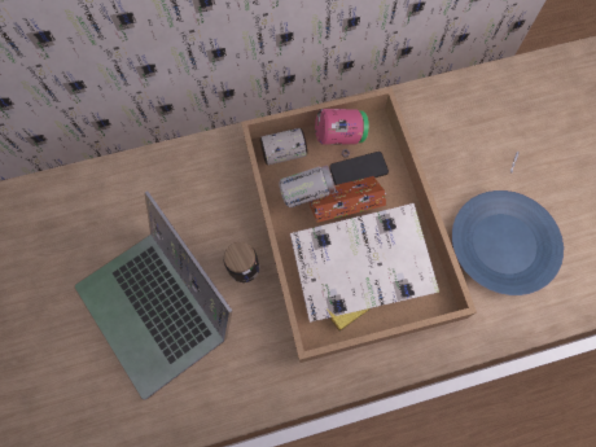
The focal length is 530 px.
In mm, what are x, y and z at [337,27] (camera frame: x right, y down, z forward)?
(118, -581, 1548)

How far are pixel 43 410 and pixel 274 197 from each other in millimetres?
705

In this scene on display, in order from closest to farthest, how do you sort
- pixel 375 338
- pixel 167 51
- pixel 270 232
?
pixel 375 338, pixel 270 232, pixel 167 51

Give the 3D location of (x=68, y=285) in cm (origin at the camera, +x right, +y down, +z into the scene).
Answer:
(-54.7, 14.8, 126.6)

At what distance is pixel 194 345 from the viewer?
47.26 inches

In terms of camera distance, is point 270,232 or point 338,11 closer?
point 270,232

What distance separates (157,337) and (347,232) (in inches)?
19.55

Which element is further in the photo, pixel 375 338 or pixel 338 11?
pixel 338 11

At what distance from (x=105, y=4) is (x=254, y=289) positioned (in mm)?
767

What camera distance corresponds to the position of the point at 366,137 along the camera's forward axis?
1330 millimetres

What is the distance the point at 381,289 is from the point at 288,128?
49.4 centimetres

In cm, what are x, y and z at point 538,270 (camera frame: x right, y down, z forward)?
(57.1, 11.1, 124.9)

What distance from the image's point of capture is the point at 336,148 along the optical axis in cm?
137.8

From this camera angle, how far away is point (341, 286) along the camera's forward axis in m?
1.207

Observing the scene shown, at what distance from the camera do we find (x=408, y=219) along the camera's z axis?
1.219m

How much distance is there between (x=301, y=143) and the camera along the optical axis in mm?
1307

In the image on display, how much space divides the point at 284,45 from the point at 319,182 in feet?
1.828

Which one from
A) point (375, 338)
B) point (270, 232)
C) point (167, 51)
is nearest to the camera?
point (375, 338)

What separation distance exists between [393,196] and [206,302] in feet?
1.741

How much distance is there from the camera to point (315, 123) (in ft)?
4.437

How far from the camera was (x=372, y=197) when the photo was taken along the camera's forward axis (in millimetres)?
1242

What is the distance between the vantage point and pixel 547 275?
4.054 feet

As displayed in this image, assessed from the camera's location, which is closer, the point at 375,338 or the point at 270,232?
the point at 375,338
